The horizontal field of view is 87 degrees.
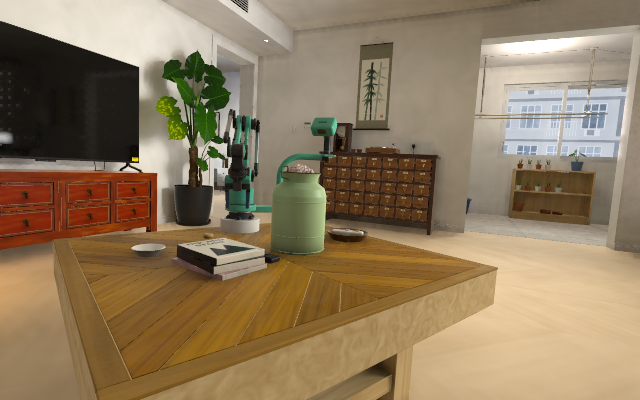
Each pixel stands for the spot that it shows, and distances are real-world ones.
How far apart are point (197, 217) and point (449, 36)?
3.481 m

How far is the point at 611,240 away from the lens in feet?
11.516

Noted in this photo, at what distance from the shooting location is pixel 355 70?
4.384 meters

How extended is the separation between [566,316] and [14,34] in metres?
3.570

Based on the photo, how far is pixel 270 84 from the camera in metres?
4.889

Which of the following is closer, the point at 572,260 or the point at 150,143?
the point at 572,260

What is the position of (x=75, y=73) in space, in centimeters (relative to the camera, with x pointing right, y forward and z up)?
(-178.7, 248.3, 92.4)

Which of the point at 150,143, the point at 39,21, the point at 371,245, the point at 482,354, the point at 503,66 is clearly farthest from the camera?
the point at 503,66

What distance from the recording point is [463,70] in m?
3.886

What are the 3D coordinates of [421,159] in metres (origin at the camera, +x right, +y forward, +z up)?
(1.110, 3.715, 0.443)

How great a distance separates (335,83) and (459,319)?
411.1 cm

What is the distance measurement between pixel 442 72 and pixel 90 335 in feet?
13.983

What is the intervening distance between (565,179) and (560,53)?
1991 mm

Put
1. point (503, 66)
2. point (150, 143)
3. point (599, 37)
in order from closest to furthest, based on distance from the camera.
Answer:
1. point (150, 143)
2. point (599, 37)
3. point (503, 66)

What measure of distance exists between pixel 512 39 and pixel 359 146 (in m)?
2.054

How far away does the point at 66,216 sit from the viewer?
2355 mm

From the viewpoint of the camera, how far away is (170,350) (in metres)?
0.445

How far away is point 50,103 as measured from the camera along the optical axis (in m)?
2.352

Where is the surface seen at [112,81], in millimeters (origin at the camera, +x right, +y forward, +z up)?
(-1674, 2741, 956)

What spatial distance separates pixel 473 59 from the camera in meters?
3.839

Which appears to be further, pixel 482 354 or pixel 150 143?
pixel 150 143

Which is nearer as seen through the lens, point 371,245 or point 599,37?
point 371,245

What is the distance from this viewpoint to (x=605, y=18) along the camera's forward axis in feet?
11.010
